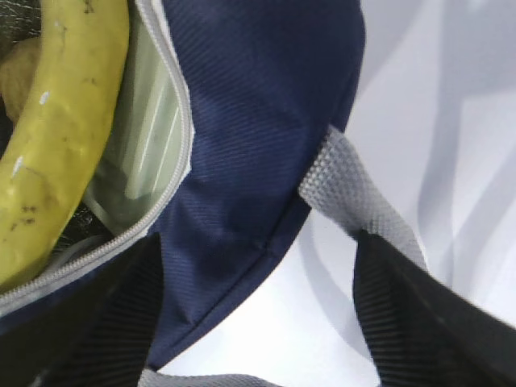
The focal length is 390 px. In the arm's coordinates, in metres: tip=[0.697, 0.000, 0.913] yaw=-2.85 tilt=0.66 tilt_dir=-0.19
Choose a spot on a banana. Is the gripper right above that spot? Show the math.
Banana: pixel (64, 129)
Where the gripper would land: (362, 206)
Offset right in the image ≈ -0.093 m
Offset up in the image ≈ 0.039 m
Image right, in the arm's axes = (cos(yaw), sin(yaw)) = (cos(-2.85), sin(-2.85)) = (-0.958, -0.287)
Image up, in the arm's axes = (-sin(yaw), cos(yaw)) = (0.287, -0.958)
Move = offset right · image right + offset up · image up = -0.093 · (-0.958, -0.287) + 0.039 · (0.287, -0.958) = (0.100, -0.011) m
Goal = tip + move = (0.697, 0.000) + (0.100, -0.011) = (0.797, -0.011) m
Length of the move = √(0.100² + (-0.011)²) = 0.101 m
Lined up (within 0.02 m)? 0.101 ≥ 0.02, so no
